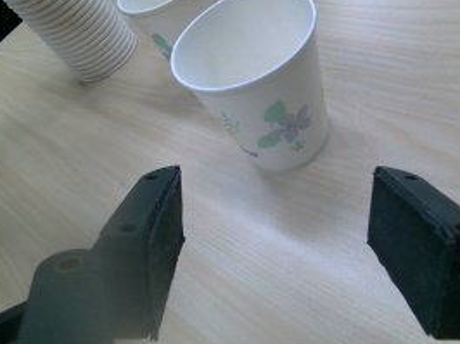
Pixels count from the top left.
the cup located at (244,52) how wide Close to 2.3 in.
